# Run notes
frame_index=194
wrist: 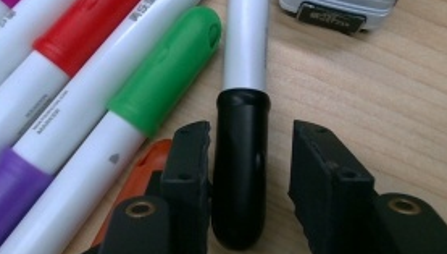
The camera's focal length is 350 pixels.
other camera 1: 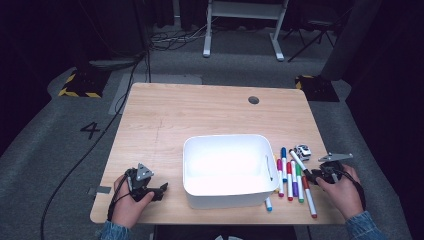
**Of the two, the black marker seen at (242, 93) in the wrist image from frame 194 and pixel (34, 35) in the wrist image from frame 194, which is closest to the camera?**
black marker seen at (242, 93) in the wrist image from frame 194

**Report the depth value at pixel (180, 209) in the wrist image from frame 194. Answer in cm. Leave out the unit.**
6.9

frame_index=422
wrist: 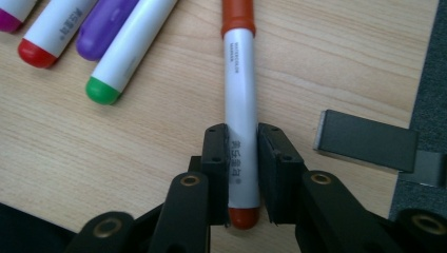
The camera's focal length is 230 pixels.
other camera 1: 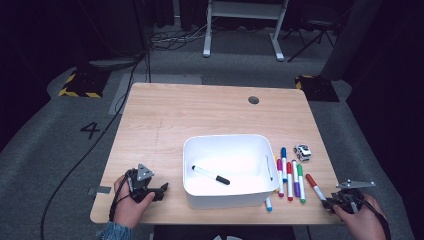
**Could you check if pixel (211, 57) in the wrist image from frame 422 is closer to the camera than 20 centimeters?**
yes

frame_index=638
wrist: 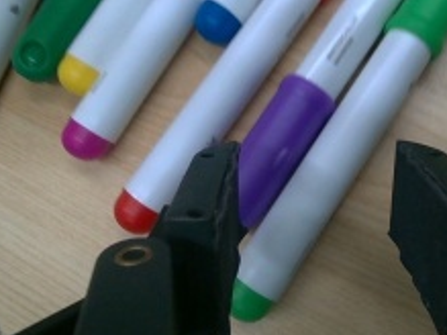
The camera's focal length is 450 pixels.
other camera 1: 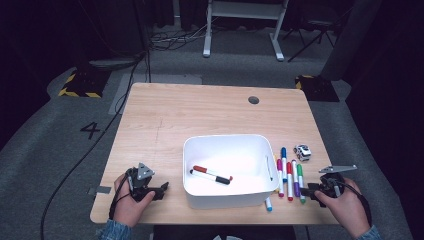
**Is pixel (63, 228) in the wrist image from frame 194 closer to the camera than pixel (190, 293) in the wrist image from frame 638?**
no

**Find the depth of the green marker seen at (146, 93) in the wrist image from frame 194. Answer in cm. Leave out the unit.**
10.9

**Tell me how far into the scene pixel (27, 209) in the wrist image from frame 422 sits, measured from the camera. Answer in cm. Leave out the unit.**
11.1

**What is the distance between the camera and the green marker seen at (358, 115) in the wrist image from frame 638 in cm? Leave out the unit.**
11.9

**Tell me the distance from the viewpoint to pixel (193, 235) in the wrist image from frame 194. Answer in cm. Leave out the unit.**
7.0

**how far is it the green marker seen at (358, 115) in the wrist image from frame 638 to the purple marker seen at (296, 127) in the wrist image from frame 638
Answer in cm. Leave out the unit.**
1.7

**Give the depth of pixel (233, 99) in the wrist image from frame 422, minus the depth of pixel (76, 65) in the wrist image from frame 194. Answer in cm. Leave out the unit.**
-2.3

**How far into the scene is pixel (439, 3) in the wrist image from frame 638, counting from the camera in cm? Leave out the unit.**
11.6

